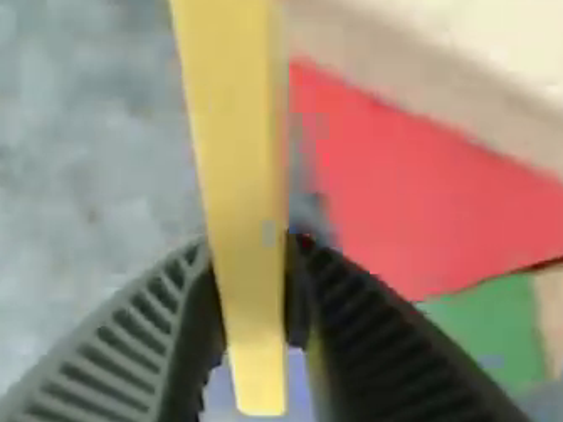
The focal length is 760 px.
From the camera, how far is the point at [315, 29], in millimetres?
around 153 mm
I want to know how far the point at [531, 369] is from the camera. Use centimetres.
around 19.5 cm
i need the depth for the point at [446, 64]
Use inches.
around 6.3 in
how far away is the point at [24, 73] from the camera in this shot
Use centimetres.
around 17.1 cm
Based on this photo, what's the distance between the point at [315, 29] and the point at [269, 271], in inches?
around 2.5 in
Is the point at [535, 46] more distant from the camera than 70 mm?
yes
